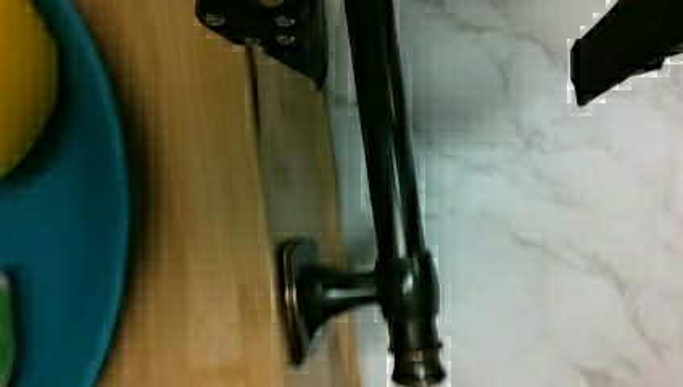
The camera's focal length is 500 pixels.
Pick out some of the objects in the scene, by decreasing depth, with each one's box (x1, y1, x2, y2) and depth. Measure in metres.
blue plate: [0, 0, 129, 387], 0.198 m
green object: [0, 273, 14, 387], 0.189 m
yellow fruit: [0, 0, 58, 179], 0.166 m

